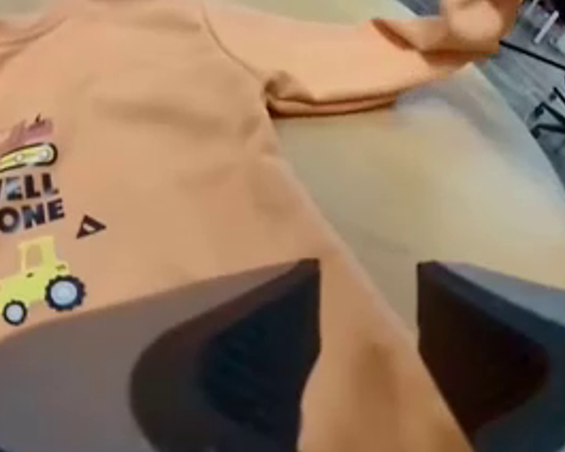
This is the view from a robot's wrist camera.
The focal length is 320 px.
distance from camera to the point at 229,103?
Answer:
8.3 inches
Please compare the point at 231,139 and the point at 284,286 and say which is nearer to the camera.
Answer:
The point at 284,286
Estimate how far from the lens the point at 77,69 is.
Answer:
7.9 inches
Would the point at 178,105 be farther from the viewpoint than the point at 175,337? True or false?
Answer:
True
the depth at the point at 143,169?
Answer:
7.4 inches
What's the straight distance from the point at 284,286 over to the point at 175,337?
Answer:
1.5 inches
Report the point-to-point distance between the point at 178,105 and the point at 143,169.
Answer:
2.1 inches
